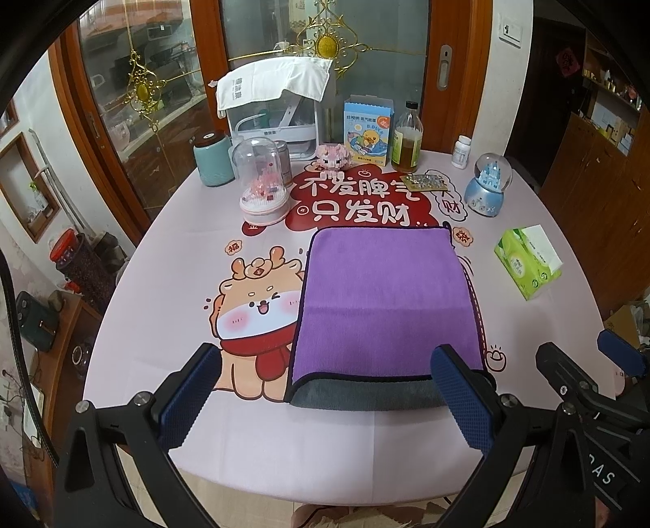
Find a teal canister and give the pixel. [212, 161]
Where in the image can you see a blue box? [368, 128]
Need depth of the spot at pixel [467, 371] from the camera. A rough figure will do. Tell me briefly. The depth of the spot at pixel [467, 371] is 3 in.
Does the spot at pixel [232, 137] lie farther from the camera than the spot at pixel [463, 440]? Yes
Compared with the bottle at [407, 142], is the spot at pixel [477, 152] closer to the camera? No
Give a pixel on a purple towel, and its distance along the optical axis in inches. [386, 297], 15 in
